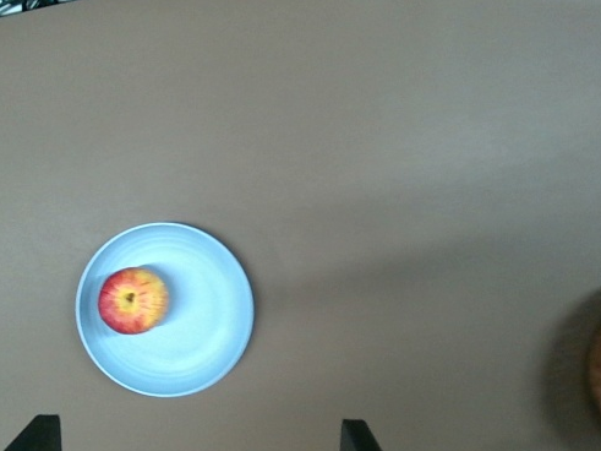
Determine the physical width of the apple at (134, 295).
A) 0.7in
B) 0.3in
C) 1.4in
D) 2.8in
D
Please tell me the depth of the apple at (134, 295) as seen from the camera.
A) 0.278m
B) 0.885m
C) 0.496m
C
